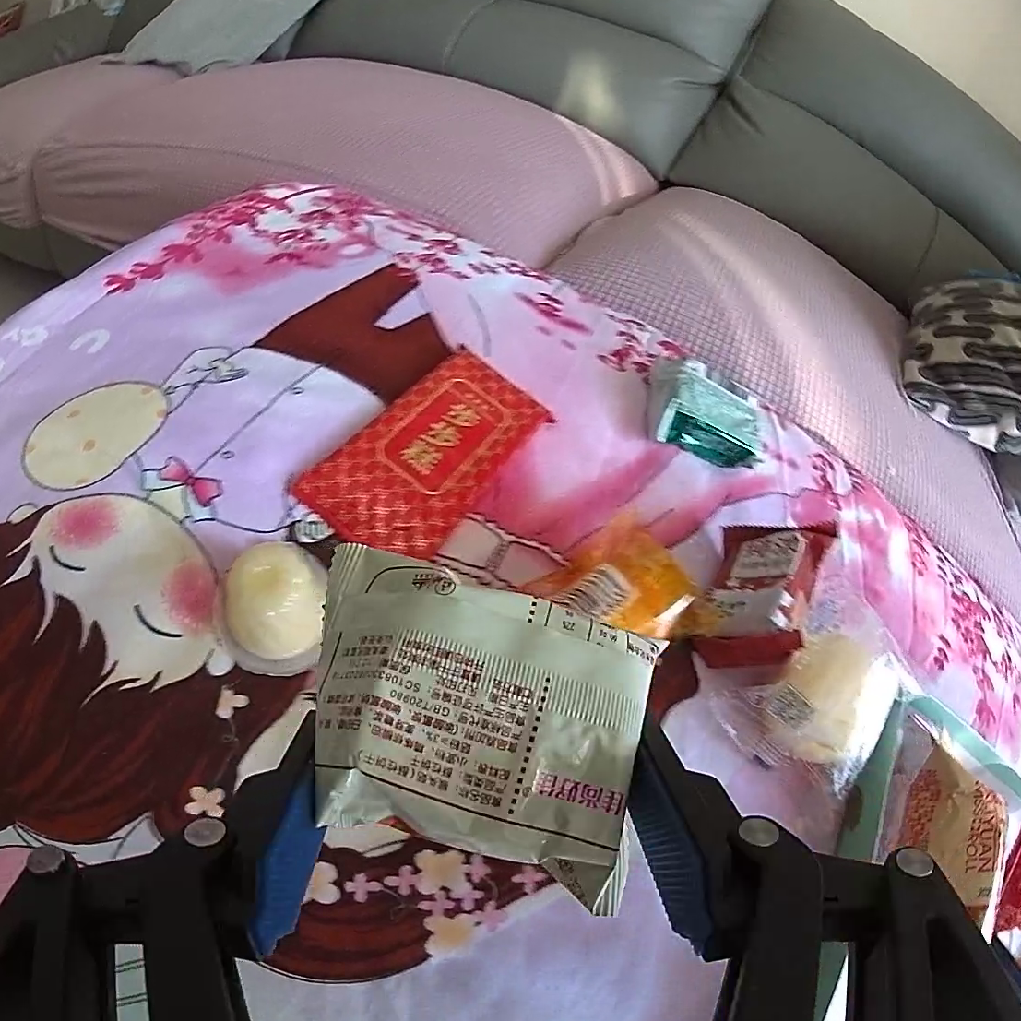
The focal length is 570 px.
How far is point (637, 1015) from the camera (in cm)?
15.2
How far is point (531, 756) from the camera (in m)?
0.098
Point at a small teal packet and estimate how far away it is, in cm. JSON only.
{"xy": [705, 415], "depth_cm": 27.4}
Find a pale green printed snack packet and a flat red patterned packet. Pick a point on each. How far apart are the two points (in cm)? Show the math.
Pale green printed snack packet: pixel (483, 715), depth: about 10.0 cm
Flat red patterned packet: pixel (428, 457), depth: about 22.7 cm
Offset in the image plane: about 7.7 cm
Depth offset = 22.7 - 10.0 = 12.7 cm
Total distance = sqrt(offset in the image plane^2 + depth offset^2) = sqrt(7.7^2 + 12.7^2) = 14.9 cm
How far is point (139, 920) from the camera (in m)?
0.061
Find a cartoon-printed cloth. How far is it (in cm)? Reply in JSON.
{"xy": [17, 516], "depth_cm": 17.3}
